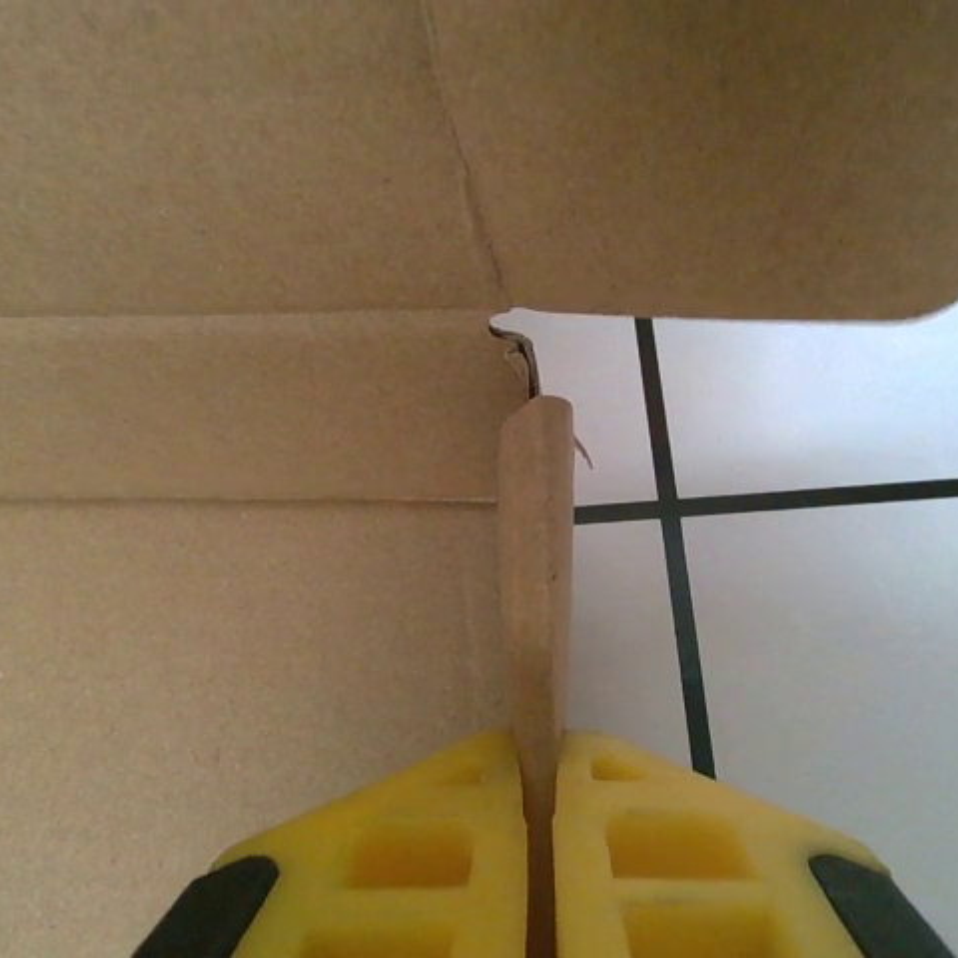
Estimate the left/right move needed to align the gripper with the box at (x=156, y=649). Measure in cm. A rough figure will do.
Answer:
It comes to 7 centimeters left.
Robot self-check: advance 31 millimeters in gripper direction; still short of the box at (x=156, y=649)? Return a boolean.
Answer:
True
